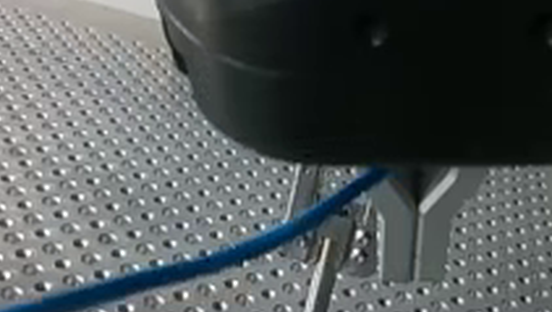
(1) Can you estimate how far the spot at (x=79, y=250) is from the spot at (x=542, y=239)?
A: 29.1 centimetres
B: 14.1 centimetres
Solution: A: 29.1 centimetres
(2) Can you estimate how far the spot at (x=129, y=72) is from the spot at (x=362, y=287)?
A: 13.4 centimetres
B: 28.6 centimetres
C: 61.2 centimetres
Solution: B: 28.6 centimetres
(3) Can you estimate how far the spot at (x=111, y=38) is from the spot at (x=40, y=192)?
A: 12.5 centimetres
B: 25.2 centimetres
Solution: B: 25.2 centimetres
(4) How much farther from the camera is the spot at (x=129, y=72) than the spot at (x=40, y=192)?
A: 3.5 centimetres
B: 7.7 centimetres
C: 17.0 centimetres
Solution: C: 17.0 centimetres
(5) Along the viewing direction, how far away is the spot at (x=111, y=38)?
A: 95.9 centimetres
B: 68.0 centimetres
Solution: B: 68.0 centimetres
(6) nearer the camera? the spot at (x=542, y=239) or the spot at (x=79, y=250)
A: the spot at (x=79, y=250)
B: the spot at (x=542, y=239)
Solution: A: the spot at (x=79, y=250)
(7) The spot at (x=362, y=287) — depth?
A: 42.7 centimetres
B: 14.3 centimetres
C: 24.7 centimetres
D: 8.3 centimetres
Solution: A: 42.7 centimetres
